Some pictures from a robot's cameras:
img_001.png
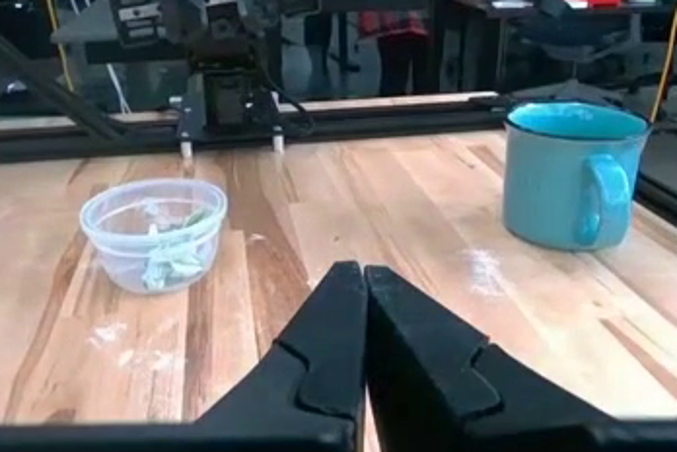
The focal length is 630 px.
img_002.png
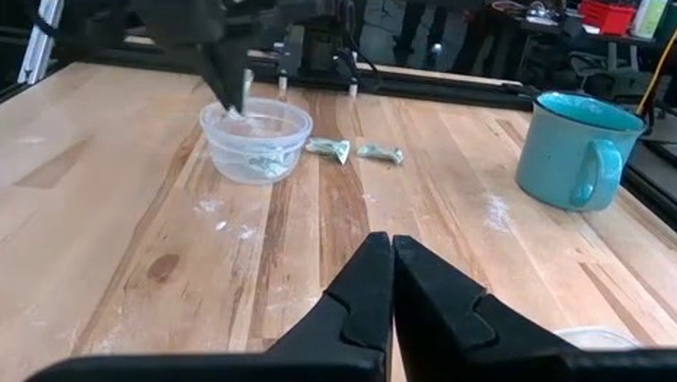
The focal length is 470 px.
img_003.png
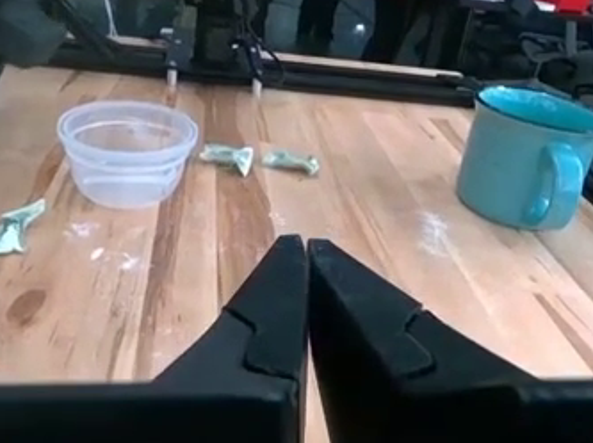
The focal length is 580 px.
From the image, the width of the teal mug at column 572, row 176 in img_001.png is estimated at 0.098 meters.
